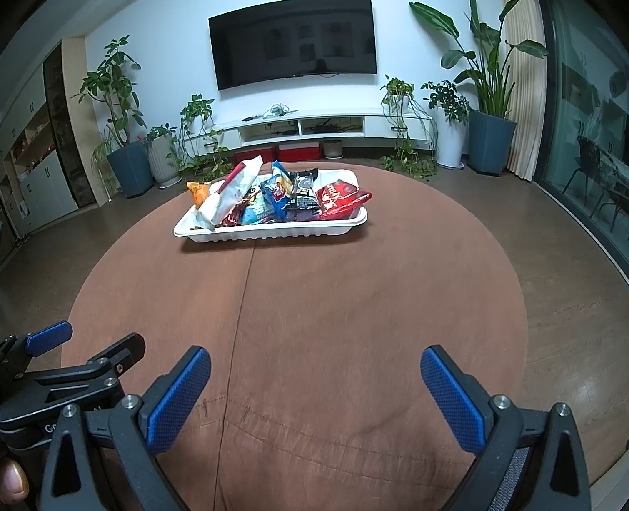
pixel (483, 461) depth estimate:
3.7cm
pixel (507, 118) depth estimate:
142.7cm
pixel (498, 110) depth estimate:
138.3cm
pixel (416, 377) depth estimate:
16.7cm
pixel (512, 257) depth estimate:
95.9cm
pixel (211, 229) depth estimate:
30.8cm
